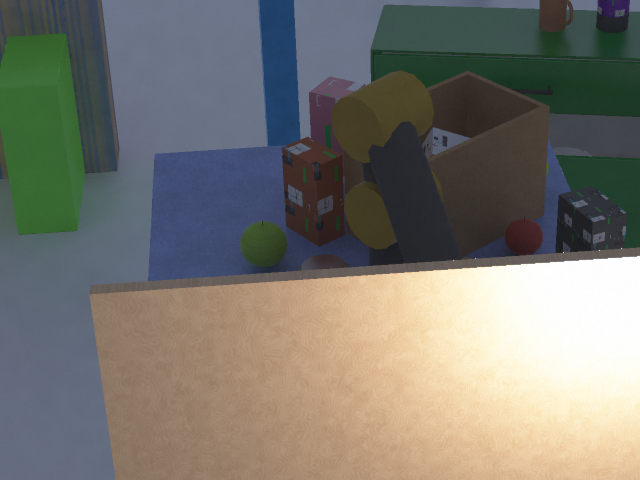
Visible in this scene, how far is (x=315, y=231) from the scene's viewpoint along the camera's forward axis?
8.548 feet

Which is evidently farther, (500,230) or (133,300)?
(500,230)

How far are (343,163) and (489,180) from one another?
297 millimetres

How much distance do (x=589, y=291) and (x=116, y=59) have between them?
370.1 centimetres

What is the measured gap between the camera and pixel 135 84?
5100 millimetres

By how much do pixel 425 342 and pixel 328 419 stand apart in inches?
6.50

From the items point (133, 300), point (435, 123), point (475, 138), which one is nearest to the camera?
point (133, 300)

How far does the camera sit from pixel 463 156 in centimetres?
246.3

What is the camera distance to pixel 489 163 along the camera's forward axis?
2.516m

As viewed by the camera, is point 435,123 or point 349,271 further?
point 435,123

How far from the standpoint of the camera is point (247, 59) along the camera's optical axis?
5.241m

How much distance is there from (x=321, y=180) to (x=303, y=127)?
224.8 cm

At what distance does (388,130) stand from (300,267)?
380mm

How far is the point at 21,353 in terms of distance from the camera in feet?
12.399

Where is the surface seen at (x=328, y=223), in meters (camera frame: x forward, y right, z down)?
(2.606, 0.015, -0.029)

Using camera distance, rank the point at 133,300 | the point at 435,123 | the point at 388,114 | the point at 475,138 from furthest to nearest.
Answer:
1. the point at 435,123
2. the point at 475,138
3. the point at 388,114
4. the point at 133,300

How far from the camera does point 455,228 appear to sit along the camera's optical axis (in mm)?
2525

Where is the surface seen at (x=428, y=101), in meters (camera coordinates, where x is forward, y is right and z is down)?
(2.268, 0.166, -0.212)

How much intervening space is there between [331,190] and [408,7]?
1.276 metres

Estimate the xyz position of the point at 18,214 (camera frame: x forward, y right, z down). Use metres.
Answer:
(4.237, -0.862, -0.073)

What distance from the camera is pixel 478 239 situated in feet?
8.463

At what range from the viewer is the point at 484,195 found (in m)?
2.542

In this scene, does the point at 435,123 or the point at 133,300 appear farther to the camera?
the point at 435,123
